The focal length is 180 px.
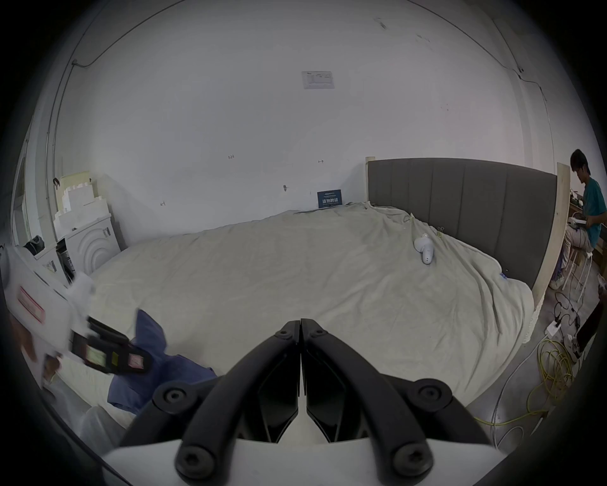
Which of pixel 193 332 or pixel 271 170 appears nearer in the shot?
pixel 193 332

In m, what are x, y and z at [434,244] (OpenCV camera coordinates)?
(0.434, 0.002, 0.496)

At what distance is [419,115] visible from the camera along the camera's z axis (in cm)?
107.2

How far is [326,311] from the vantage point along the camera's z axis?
364 mm

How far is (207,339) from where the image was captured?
1.008ft

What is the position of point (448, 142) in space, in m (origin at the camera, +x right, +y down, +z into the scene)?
(1.399, -0.976, 1.181)

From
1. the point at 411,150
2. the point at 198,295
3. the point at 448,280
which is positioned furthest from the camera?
the point at 411,150

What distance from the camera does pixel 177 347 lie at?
281mm

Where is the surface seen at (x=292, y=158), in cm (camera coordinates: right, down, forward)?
(-7.7, -57.7, 114.1)

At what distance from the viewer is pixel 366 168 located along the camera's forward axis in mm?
1136

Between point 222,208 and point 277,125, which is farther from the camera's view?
point 222,208

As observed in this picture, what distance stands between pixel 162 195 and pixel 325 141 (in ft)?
4.239

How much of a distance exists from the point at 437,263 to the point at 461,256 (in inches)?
3.40

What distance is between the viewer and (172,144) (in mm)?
960

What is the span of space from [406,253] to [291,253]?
1.233 ft

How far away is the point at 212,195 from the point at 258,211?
0.355 metres

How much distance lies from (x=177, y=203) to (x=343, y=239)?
1239 mm

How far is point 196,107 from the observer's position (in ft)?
2.917

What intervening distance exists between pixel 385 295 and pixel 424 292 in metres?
0.098

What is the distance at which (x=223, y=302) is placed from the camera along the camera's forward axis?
1.368 ft

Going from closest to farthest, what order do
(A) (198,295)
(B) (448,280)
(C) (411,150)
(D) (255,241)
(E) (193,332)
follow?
(E) (193,332), (B) (448,280), (A) (198,295), (D) (255,241), (C) (411,150)

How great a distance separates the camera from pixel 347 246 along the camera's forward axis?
59.8cm

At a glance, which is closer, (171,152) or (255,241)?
(255,241)
